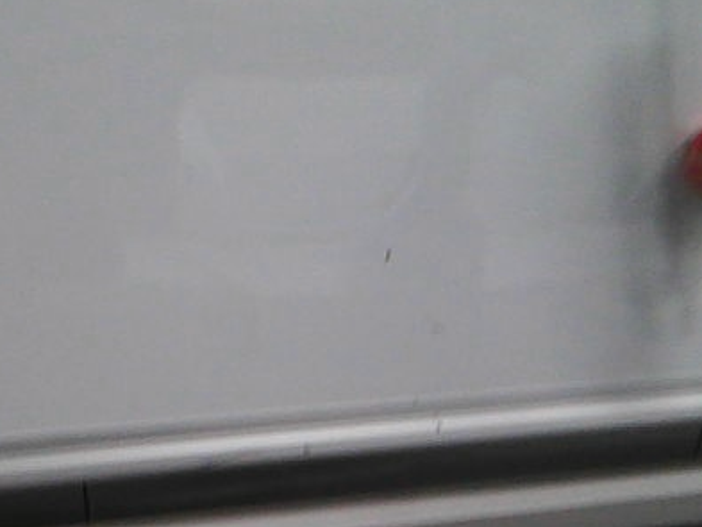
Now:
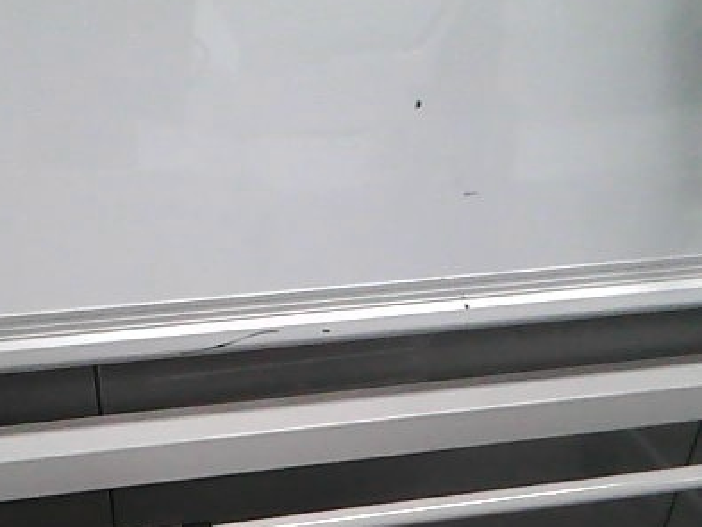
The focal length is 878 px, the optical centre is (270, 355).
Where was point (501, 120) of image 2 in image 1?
[467, 261]
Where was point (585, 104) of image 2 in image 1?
[545, 246]
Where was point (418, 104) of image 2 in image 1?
[390, 252]
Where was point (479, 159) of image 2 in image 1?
[448, 296]
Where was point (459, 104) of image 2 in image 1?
[428, 248]
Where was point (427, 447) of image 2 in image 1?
out of view
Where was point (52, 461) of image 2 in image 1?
out of view
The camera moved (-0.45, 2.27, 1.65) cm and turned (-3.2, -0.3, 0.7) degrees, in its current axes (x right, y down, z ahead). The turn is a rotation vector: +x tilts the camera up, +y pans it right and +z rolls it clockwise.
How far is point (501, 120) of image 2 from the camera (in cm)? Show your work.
In image 1: (467, 261)
Lens distortion: small
With the camera's turn undone = (467, 261) rotated by (3.2, 0.3, -0.7) degrees = (472, 208)
Parallax in y = 208 - 120 = 88 px
Pixels from centre = 208 - 355 = -147 px
Depth = (focal length * move down - pixels from centre * move ahead) / parallax = (878 * 2.27 - (-147) * 1.65) / 88 = (1993.06 - (-242.55)) / 88 = 2235.61 / 88 = 25.4 cm
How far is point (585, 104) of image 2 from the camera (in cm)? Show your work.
In image 1: (545, 246)
Lens distortion: small
With the camera's turn undone = (545, 246) rotated by (3.2, 0.3, -0.7) degrees = (551, 192)
Parallax in y = 192 - 104 = 88 px
Pixels from centre = 192 - 355 = -163 px
Depth = (focal length * move down - pixels from centre * move ahead) / parallax = (878 * 2.27 - (-163) * 1.65) / 88 = (1993.06 - (-268.95)) / 88 = 2262.01 / 88 = 25.7 cm
